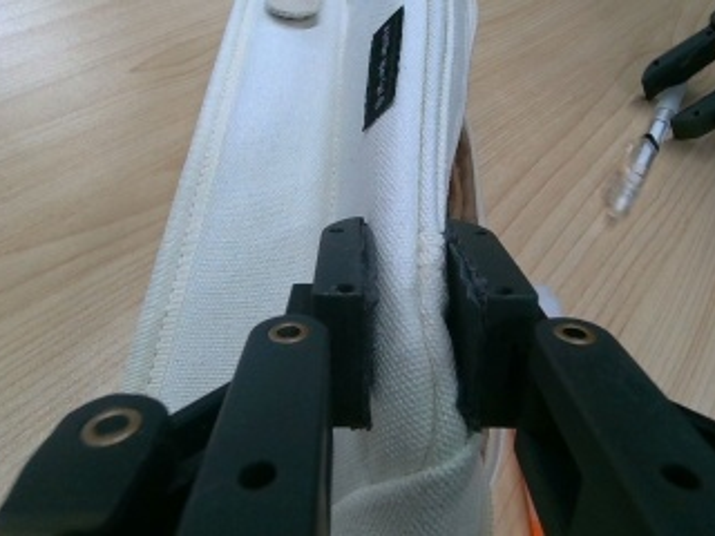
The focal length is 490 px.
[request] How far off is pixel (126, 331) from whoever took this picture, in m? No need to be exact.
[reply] 0.16
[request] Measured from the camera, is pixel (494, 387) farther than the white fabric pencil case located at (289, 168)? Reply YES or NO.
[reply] NO.
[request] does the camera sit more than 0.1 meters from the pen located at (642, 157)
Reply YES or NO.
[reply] YES.
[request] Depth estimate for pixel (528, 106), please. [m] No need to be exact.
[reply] 0.26
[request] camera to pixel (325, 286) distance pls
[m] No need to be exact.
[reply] 0.08
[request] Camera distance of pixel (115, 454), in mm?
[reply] 56
